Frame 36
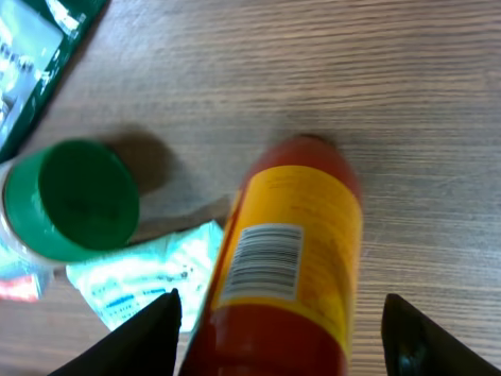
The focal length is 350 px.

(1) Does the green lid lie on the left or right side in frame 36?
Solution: left
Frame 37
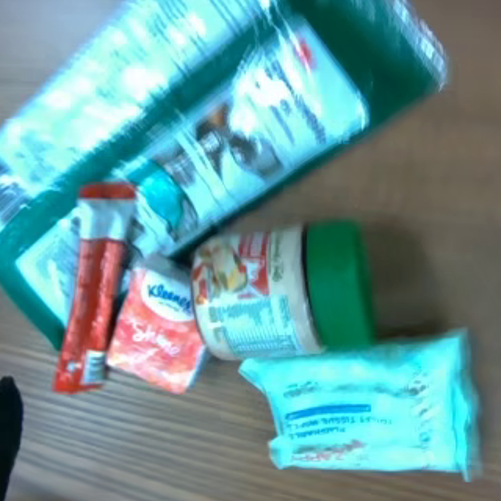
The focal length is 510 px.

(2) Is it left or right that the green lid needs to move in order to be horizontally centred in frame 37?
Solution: left
